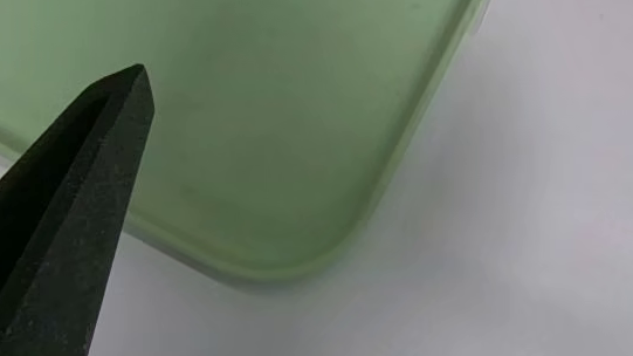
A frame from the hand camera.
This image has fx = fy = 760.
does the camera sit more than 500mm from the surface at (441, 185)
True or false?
false
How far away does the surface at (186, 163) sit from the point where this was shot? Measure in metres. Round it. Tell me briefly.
The z-distance from the camera to the surface at (186, 163) is 0.24m.
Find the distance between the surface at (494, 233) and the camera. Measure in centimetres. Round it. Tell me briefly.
Measured from the camera, the surface at (494, 233) is 24cm away.
